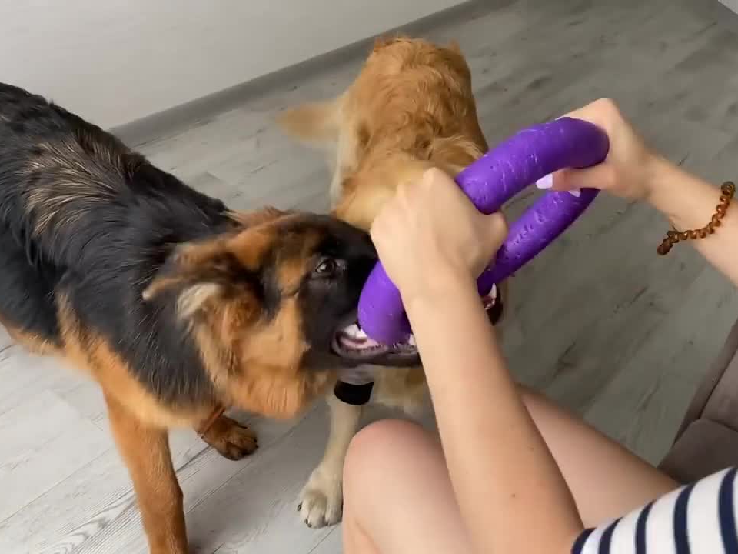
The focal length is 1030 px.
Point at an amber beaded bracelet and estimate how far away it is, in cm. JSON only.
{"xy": [703, 230], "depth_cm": 69.7}
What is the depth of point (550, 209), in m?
0.726
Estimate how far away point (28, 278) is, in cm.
93.2
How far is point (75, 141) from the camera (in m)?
0.959
